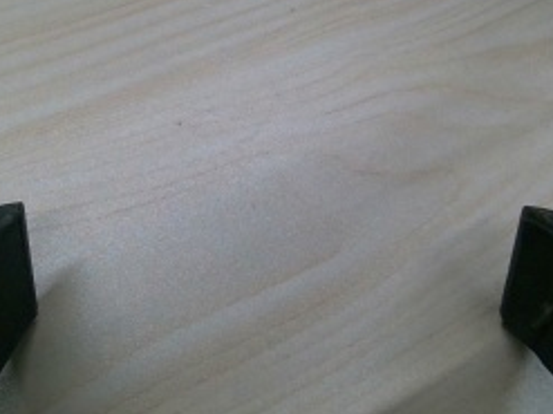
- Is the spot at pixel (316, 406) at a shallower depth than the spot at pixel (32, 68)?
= Yep.
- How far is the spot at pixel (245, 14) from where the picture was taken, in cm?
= 13
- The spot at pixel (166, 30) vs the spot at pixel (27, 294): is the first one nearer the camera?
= Nope.
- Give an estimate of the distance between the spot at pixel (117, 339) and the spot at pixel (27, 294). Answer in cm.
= 2
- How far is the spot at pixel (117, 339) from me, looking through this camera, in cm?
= 9
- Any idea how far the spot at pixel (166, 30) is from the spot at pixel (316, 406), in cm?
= 10
